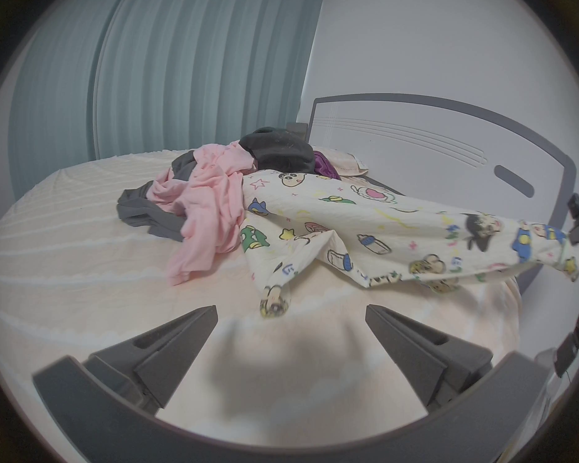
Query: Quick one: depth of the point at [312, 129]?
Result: About 1075 mm.
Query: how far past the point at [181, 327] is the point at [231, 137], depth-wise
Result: About 1100 mm.
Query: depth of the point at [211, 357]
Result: About 98 mm.
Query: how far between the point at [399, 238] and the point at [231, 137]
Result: About 1412 mm.
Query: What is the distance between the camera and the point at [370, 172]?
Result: About 713 mm.
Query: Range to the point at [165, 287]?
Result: About 137 mm.
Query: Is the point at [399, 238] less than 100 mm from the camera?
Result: No.
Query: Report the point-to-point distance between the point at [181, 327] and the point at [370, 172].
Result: About 860 mm.
